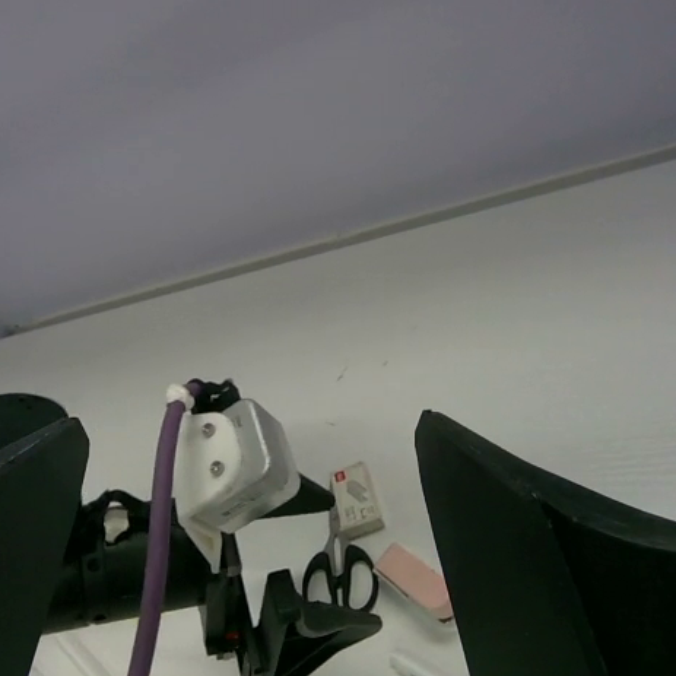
Question: From the camera's perspective, should a hand pushing the pink eraser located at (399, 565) sideways toward the gripper start on its right or left side?
Answer: Right.

Question: Could a small leftward step, from the camera's view, help line the gripper up with the pink eraser?
Answer: No.

